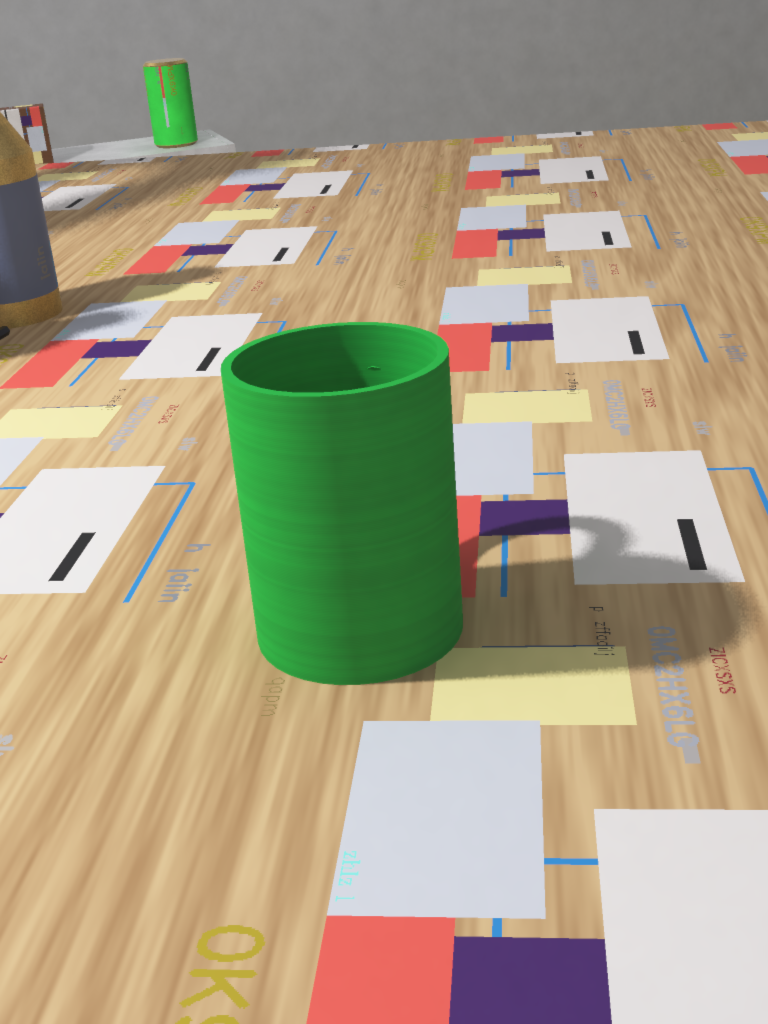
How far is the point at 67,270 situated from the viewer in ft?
2.820

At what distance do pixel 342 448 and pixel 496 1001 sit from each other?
14.6cm

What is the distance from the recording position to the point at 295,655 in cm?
36.7

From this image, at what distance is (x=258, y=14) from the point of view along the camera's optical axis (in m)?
3.880

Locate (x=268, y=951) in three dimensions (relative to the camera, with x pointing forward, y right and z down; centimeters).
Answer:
(27.2, -2.6, 9.7)

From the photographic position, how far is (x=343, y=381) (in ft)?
1.279

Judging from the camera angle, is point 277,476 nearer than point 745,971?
No

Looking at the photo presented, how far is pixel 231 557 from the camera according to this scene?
44.5cm

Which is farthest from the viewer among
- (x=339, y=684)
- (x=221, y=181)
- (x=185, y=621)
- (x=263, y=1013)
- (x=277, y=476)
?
(x=221, y=181)

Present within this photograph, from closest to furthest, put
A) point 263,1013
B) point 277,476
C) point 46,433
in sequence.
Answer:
1. point 263,1013
2. point 277,476
3. point 46,433

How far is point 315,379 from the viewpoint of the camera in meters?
0.388

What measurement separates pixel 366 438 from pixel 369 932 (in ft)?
0.417

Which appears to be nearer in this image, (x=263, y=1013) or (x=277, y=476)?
(x=263, y=1013)

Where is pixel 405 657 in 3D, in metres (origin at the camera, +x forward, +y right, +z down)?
(0.364, 0.006, 0.043)

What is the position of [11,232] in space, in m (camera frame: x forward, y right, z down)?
(0.717, -0.217, -0.163)

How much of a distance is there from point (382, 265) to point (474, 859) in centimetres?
57.0

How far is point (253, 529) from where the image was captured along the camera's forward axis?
358 mm

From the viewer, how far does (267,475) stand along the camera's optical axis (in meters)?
0.343

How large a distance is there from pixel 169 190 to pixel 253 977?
0.940 m

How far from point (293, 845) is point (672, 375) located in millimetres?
353

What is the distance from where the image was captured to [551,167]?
1.071 m

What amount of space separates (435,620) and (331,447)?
0.068 m
